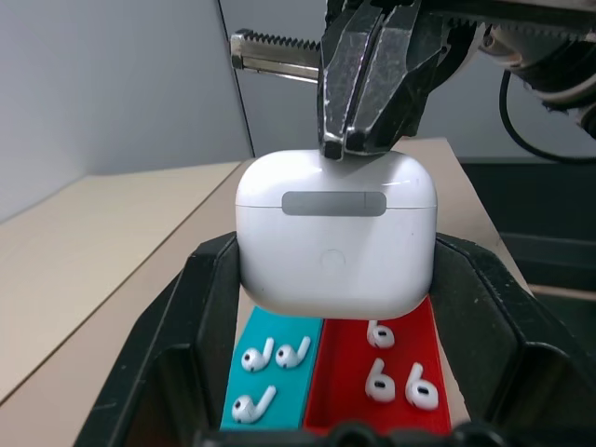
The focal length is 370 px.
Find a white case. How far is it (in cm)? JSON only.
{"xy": [335, 242], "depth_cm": 9.0}
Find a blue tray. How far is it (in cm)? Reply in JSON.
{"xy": [289, 405], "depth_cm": 21.9}
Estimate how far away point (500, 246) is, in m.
0.337
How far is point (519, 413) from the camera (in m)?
0.064
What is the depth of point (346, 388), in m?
0.223
